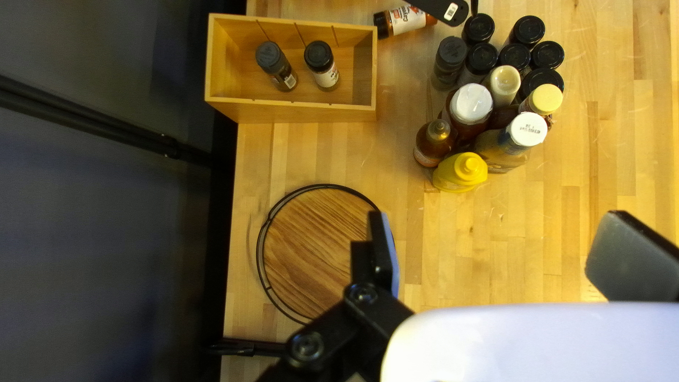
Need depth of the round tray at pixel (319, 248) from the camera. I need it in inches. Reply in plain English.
25.6 inches, roughly.
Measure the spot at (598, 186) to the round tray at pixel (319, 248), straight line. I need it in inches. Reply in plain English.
Close to 18.9 inches.
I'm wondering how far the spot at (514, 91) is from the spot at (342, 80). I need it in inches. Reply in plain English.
Straight line: 11.8 inches.
